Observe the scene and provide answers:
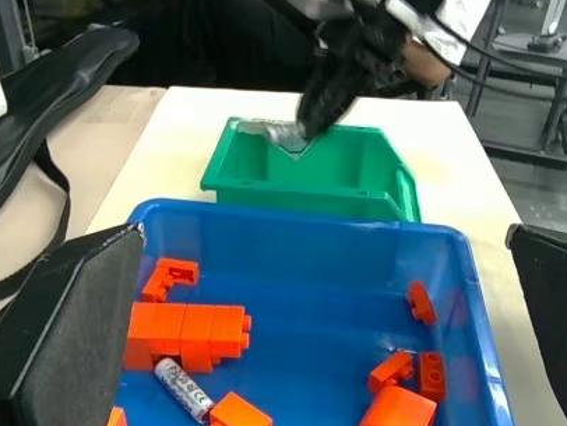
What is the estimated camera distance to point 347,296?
0.39m

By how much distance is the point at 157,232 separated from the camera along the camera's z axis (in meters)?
0.38

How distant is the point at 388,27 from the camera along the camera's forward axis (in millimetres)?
365

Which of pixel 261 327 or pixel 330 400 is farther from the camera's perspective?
pixel 261 327

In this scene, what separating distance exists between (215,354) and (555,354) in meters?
0.25

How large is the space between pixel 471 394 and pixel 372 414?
50 millimetres

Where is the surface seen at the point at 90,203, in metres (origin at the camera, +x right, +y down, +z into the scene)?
(-0.167, -0.008, 0.479)

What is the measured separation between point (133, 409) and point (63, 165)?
0.31 metres

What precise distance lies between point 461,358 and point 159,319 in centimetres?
17.1

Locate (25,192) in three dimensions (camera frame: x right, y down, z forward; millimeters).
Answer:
(-227, -19, 486)

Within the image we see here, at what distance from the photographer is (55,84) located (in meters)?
0.61

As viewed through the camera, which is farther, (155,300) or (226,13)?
(226,13)

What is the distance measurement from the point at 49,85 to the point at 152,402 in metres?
0.43

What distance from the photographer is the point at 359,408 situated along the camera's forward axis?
306 mm

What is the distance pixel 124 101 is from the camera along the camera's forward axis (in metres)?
0.67

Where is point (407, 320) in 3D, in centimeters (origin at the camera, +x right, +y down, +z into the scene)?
(8.2, 7.2, 36.6)

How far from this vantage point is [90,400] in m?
0.08

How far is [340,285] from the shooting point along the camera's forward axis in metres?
0.39

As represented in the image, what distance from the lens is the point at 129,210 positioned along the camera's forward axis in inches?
18.51

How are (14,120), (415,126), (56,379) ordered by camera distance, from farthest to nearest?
(415,126), (14,120), (56,379)

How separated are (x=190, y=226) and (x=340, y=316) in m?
0.12

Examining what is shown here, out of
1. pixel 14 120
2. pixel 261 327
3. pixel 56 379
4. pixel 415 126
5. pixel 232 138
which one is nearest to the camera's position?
pixel 56 379

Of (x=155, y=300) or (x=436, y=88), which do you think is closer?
(x=155, y=300)
